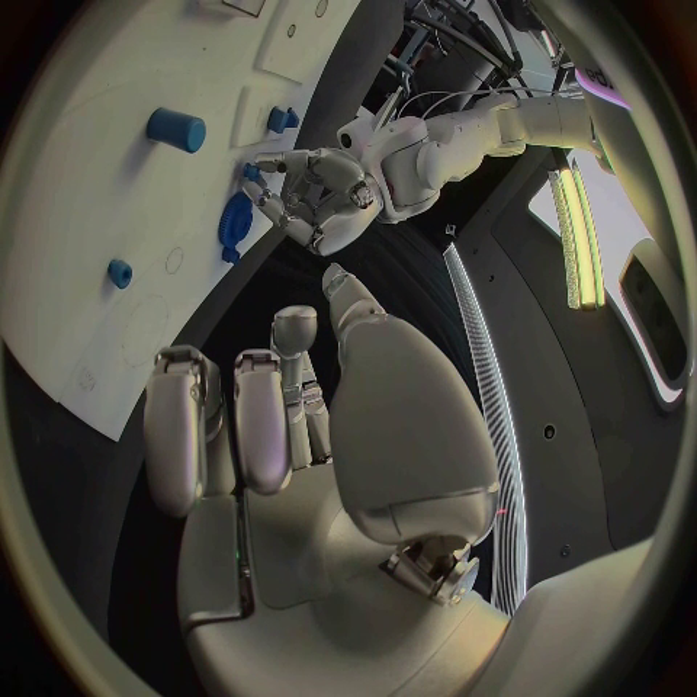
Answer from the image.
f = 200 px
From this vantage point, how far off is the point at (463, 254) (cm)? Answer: Approximately 230.3 cm
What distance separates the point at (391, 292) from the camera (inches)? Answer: Approximately 50.4 in
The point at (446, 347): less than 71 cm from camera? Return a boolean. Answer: False
